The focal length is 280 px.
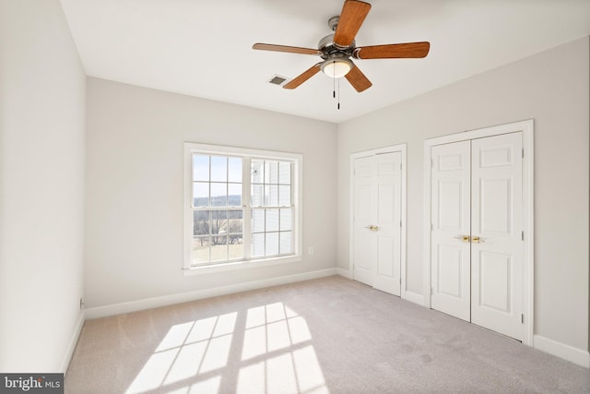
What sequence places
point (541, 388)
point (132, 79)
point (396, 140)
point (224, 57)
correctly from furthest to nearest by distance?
point (396, 140), point (132, 79), point (224, 57), point (541, 388)

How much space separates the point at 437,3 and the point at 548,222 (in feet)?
7.29

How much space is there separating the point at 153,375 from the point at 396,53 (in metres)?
3.16

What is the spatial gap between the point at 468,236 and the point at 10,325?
386 centimetres

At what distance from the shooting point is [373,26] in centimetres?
229

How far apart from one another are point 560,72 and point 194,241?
4445 mm

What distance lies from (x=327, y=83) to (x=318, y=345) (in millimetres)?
2945

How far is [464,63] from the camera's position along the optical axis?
2895 millimetres

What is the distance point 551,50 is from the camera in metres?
2.60

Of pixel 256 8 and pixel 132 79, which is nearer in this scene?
pixel 256 8

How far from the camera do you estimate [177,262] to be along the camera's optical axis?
3.71m

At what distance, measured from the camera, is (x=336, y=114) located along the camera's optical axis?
4707mm

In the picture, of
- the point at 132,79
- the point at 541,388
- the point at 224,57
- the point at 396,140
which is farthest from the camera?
the point at 396,140

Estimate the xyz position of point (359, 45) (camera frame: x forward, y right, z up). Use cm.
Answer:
(261, 61, 142)

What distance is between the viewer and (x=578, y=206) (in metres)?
2.45

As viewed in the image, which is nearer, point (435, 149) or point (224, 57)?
point (224, 57)

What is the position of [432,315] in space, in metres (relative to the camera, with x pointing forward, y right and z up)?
(3.41, 1.69, -1.45)

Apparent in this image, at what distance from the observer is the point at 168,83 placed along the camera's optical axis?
3420mm

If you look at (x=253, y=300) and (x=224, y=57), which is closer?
(x=224, y=57)

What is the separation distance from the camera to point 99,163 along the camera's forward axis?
10.6ft

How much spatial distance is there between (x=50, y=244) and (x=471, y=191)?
392 centimetres

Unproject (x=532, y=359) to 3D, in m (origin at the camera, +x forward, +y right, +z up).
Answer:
(2.47, 2.11, -1.45)

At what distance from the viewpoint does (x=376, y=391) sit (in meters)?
2.04
